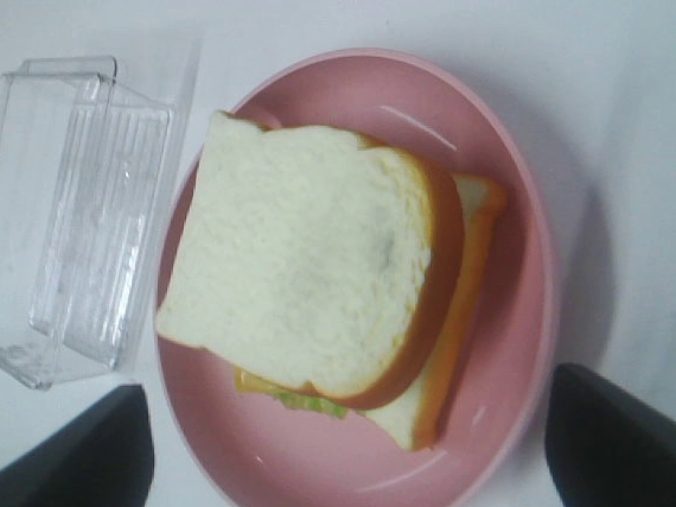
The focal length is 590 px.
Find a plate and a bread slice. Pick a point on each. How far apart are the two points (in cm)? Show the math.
Plate: pixel (326, 481), depth: about 26.1 cm
Bread slice: pixel (316, 272), depth: about 21.7 cm
Gap in the image plane: about 9.2 cm
Depth gap = 26.1 - 21.7 = 4.4 cm
Straight-line distance = sqrt(gap in the image plane^2 + depth gap^2) = sqrt(9.2^2 + 4.4^2) = 10.2 cm
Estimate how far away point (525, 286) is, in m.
0.213
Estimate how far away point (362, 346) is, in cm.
20.3
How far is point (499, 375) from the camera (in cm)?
21.8
